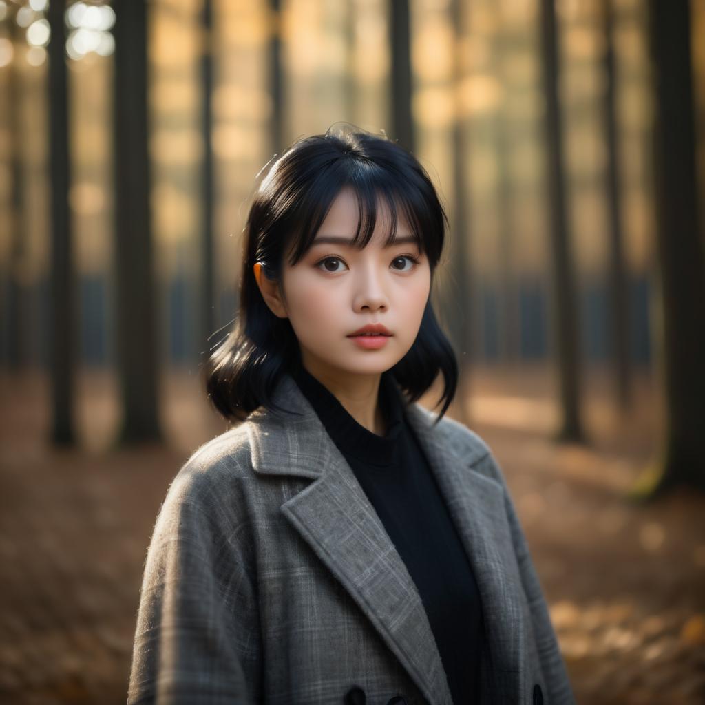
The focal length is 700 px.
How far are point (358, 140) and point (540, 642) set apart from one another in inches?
56.4

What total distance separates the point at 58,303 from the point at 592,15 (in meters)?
9.19

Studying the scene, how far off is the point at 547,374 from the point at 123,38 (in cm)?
1676

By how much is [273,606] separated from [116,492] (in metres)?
6.56

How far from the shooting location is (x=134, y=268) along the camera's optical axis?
28.5 feet

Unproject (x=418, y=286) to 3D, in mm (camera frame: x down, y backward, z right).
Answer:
(-156, -1637, 154)

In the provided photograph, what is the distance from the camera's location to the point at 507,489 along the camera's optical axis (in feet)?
6.91

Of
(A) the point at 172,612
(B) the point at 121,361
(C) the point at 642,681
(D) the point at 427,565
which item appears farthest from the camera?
(B) the point at 121,361

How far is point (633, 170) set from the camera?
16.6 m

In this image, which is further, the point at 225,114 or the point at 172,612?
the point at 225,114

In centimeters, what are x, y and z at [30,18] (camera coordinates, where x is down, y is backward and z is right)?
(-438, -914, -422)

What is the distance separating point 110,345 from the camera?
2541 centimetres

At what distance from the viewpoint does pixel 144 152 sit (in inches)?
339

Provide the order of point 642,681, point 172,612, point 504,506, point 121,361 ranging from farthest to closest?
point 121,361 → point 642,681 → point 504,506 → point 172,612

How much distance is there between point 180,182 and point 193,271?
4112 mm

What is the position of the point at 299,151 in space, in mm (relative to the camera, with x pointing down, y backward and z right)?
(-471, -1635, -125)

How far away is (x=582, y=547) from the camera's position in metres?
6.24

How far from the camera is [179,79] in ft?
50.8

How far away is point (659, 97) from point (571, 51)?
23.6 feet

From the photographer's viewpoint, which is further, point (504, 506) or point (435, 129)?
point (435, 129)

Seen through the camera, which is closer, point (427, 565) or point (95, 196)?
point (427, 565)

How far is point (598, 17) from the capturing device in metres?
10.7

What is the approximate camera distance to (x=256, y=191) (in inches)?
69.0
